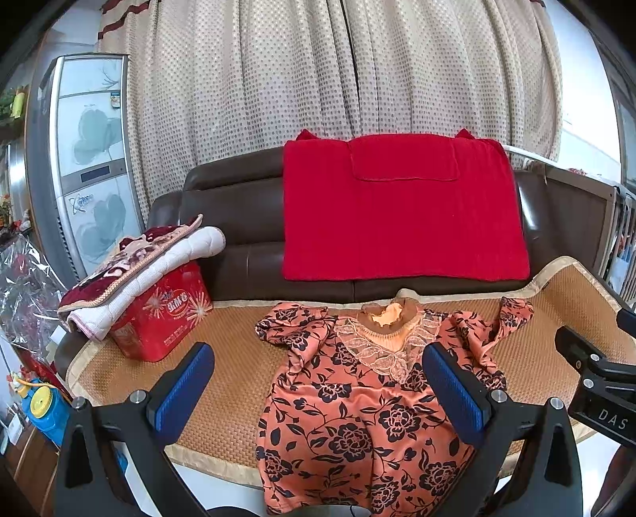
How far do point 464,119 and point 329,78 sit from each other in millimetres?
672

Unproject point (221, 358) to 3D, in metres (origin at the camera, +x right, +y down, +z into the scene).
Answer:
(-0.234, 0.209, 0.538)

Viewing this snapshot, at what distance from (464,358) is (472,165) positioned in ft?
2.281

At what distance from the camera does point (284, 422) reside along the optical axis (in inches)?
14.87

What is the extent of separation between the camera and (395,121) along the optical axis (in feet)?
2.985

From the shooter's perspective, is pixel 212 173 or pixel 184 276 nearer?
pixel 184 276

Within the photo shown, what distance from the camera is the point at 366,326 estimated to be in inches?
23.09

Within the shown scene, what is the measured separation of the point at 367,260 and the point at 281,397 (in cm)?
48.8

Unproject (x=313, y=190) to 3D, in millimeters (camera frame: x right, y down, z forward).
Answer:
(-11, -276, 787)

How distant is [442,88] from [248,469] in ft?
4.961

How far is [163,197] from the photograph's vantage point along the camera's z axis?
1.019 meters

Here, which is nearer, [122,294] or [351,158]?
[122,294]

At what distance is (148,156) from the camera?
99.9 centimetres

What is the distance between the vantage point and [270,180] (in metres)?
0.829

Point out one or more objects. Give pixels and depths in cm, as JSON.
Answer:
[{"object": "brown sofa backrest", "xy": [234, 206], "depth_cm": 83.9}, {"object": "red box", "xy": [163, 318], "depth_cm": 55.3}, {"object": "red knitted cloth", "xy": [401, 210], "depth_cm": 73.7}]

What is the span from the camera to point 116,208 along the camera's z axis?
927mm

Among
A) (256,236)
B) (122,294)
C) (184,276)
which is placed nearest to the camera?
(122,294)

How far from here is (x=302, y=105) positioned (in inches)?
35.56
